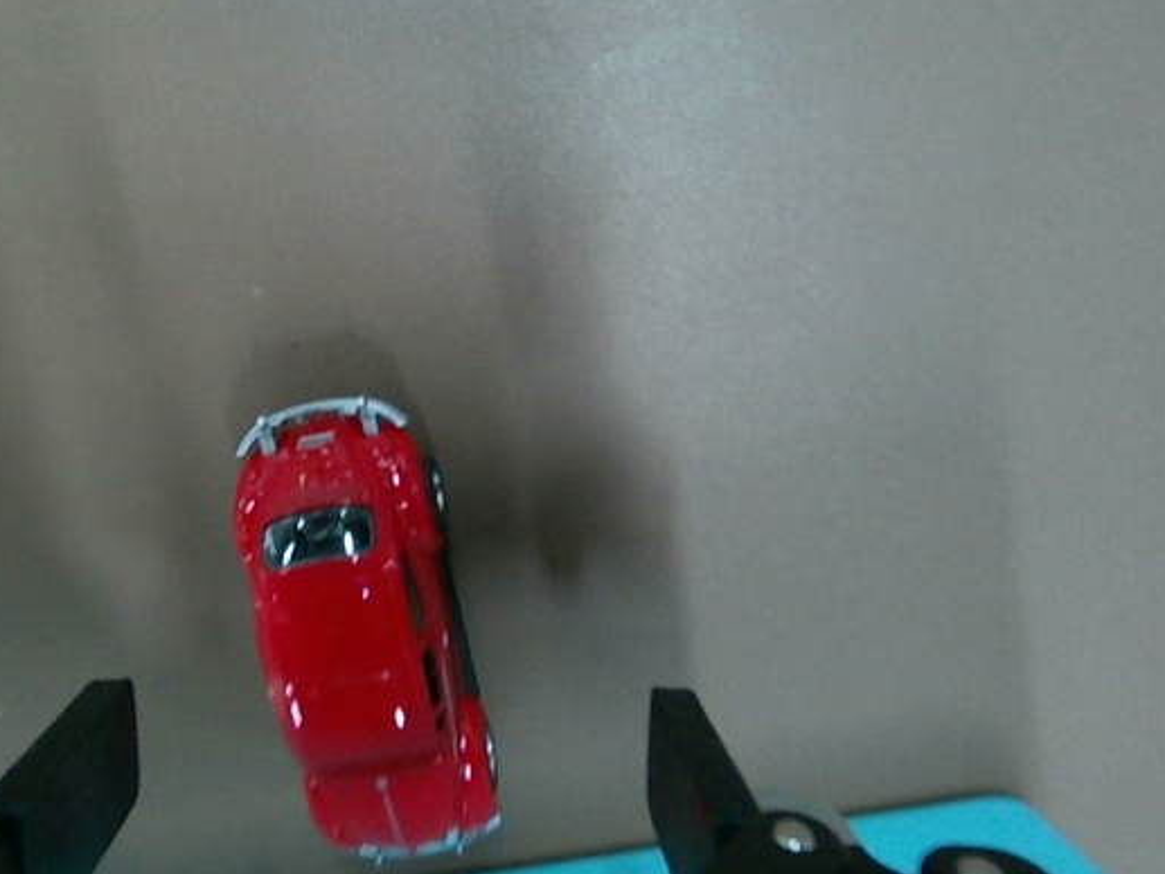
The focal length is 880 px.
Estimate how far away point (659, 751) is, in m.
0.138
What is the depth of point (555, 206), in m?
0.194
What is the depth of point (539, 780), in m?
0.222
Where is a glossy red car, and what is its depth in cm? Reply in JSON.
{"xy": [341, 516], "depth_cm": 17.4}
